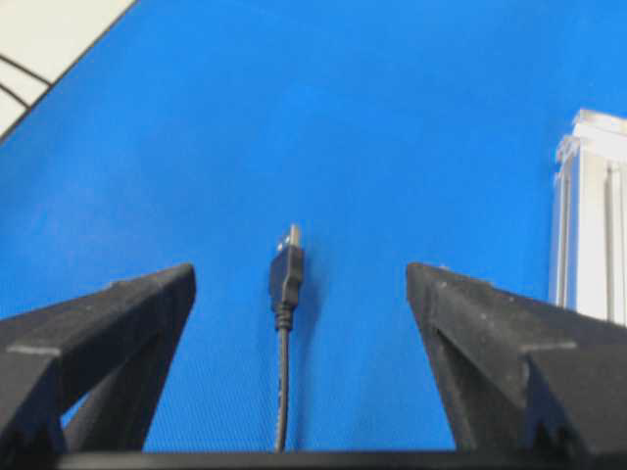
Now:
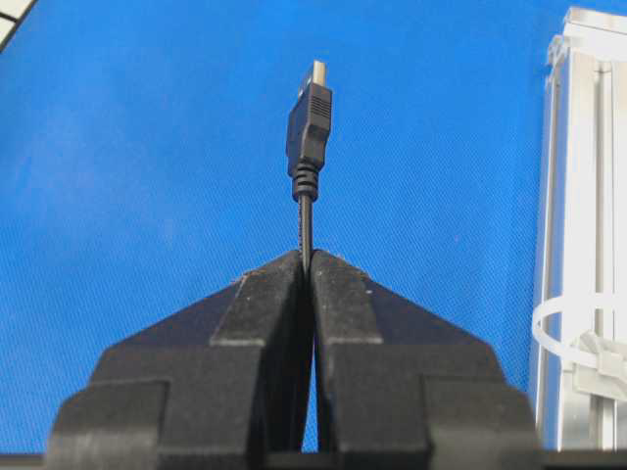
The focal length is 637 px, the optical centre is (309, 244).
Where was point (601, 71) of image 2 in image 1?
[610, 171]
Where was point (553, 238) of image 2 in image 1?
hidden
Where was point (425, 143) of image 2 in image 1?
[436, 225]
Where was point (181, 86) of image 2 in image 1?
[202, 151]
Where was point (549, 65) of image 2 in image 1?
[558, 163]
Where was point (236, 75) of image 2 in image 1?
[256, 146]
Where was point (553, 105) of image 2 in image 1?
[562, 199]
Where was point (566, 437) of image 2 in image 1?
out of view
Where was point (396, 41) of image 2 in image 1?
[412, 129]
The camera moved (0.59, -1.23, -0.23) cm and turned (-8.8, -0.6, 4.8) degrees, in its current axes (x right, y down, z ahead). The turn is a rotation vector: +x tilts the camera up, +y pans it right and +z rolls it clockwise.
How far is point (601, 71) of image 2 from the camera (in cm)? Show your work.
Match in image 1: (610, 171)
Lens distortion: small
With the camera's turn undone = (610, 171) rotated by (8.8, 0.6, -4.8) degrees = (617, 42)
Parallax in y = 42 - 71 = -29 px
Pixels from centre = 42 - 244 = -202 px
Depth = (focal length × move down - pixels from centre × move ahead) / parallax = (637 × (-1.23) - (-202) × (-0.23)) / (-29) = (-783.51 - 46.46) / (-29) = -829.97 / (-29) = 28.6 cm
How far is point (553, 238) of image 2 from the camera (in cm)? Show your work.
Match in image 1: hidden, so can't triangulate
Depth ≈ 25.1 cm
